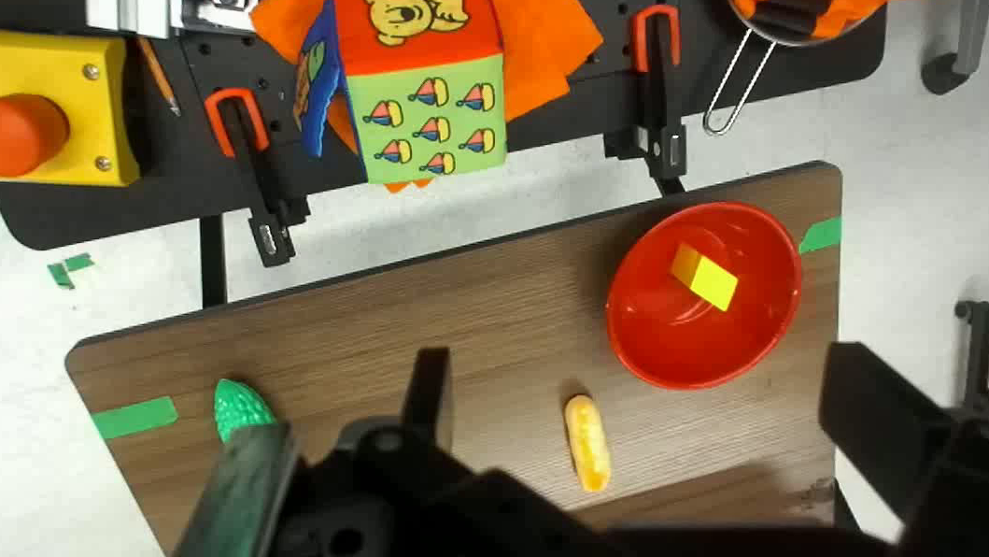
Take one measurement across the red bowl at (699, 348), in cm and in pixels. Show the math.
Physical size ≈ 15.8 cm
Edge pixels: (704, 204), (704, 388)
Size in the image = 388 − 204 = 184 px
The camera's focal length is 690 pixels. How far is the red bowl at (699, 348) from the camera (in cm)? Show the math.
Depth = focal length × physical size ÷ size in the image = 690 × 15.8 ÷ 184 = 59.2 cm
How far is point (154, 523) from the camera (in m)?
0.573
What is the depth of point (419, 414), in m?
0.126
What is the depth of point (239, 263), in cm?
124.0
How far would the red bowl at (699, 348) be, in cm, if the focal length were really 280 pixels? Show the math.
Depth = focal length × physical size ÷ size in the image = 280 × 15.8 ÷ 184 = 24.0 cm
